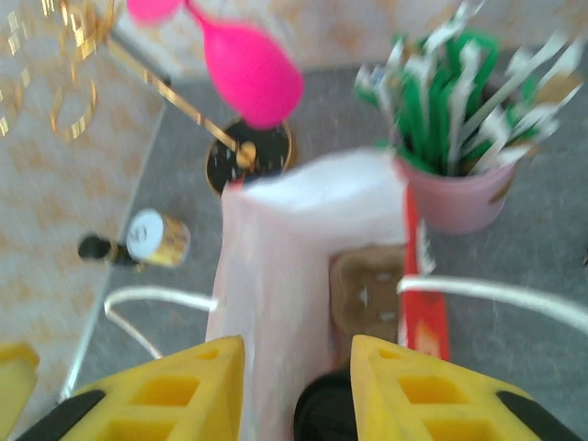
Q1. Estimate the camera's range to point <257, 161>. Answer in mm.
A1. 548 mm

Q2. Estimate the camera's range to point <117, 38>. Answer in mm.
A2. 653 mm

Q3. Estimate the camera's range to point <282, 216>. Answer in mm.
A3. 275 mm

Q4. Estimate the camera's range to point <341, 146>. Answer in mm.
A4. 520 mm

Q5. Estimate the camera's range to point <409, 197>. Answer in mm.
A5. 190 mm

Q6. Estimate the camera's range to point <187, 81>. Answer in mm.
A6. 706 mm

